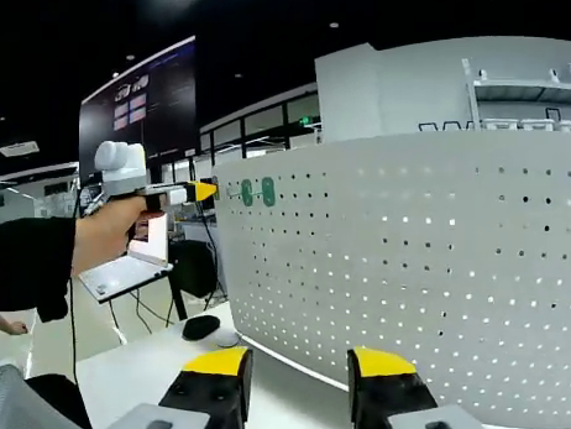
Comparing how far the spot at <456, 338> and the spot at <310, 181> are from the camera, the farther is the spot at <310, 181>.
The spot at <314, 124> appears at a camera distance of 3855 millimetres.
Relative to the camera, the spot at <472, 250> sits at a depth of 208 millimetres.
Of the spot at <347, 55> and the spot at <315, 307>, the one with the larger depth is the spot at <347, 55>.
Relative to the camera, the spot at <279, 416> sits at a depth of 302 millimetres.
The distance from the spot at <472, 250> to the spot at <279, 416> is 340 millimetres.
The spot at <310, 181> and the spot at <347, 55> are 2988 millimetres apart.
